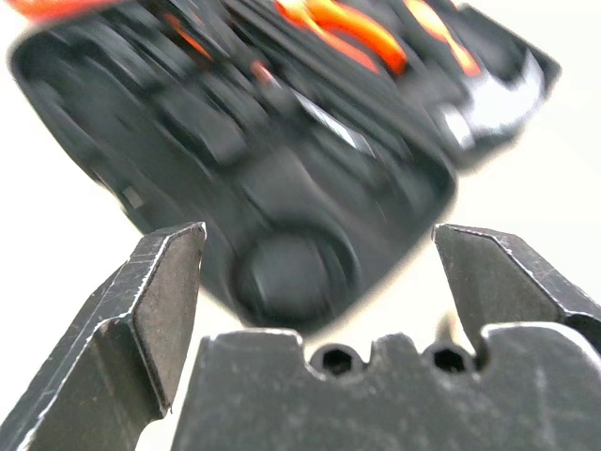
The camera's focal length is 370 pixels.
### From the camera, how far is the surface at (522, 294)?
roughly 6.6 cm

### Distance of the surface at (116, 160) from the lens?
roughly 17.3 cm

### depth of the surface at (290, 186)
roughly 18.3 cm

